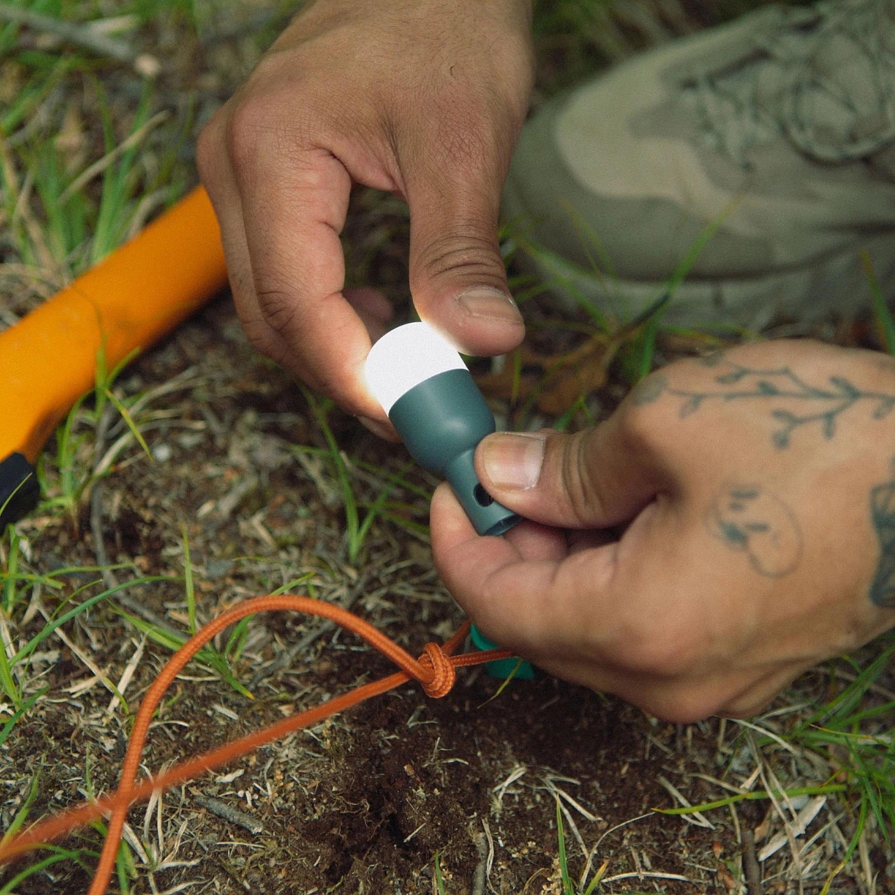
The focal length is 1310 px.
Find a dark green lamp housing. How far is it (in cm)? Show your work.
Location: (438, 414)
Edges: (395, 328), (498, 533)
Apparent size = √((498 − 395)² + (533 − 328)²) = 229 px
Real size ≈ 5.5 cm
Distance = focal length × real size ÷ apparent size = 1310 × 5.5 ÷ 229 = 31.5 cm
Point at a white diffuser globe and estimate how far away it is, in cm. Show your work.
Location: (408, 361)
Edges: (367, 384), (447, 339)
Apparent size = √((447 − 367)² + (384 − 339)²) = 92 px
Real size ≈ 2.2 cm
Distance = focal length × real size ÷ apparent size = 1310 × 2.2 ÷ 92 = 31.3 cm
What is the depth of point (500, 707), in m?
0.349
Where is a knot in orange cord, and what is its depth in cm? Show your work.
Location: (438, 671)
Edges: (431, 642), (441, 696)
Apparent size = √((441 − 431)² + (696 − 642)²) = 55 px
Real size ≈ 1.4 cm
Distance = focal length × real size ÷ apparent size = 1310 × 1.4 ÷ 55 = 33.3 cm
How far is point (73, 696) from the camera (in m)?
0.338
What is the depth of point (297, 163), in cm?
34.0
